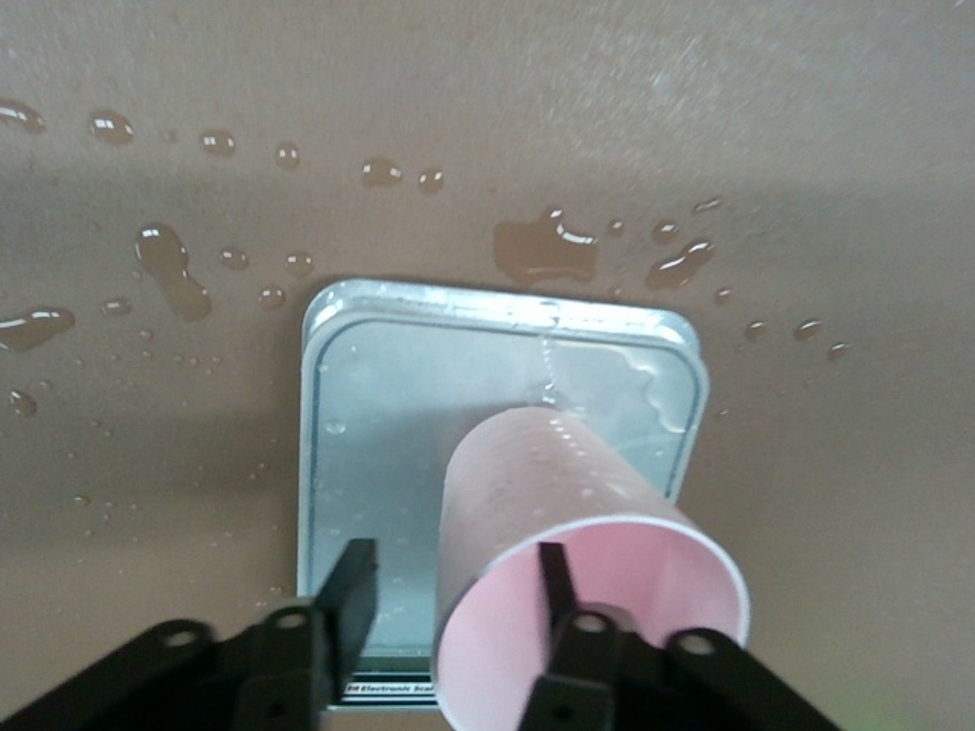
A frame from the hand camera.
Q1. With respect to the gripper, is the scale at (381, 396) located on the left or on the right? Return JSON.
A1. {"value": "left"}

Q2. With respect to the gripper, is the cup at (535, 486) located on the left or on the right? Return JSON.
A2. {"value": "right"}

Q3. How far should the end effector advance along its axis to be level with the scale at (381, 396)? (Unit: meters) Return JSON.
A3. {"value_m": 0.036}

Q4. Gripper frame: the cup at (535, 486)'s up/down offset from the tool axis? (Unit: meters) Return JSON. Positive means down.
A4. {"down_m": -0.035}

